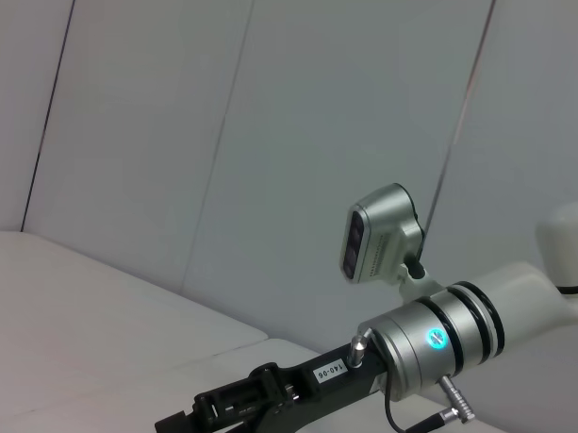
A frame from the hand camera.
Measure how far the spot at [96, 73] and the spot at [126, 155] are from each other. Report lengths in cm. Number only.
17.5
For this image, determine the depth of the spot at [259, 179]. Report lengths in cm. Number only.
96.2
Checking: how far is the spot at [126, 155] from my camera right now (cm)? Number only.
107.2
I need the depth offset of the spot at [164, 39] relative to the spot at [520, 9], please. Report lengths in cm. Number only.
24.9
Distance of the spot at [123, 406] from the lens (cm)? Number only.
54.3
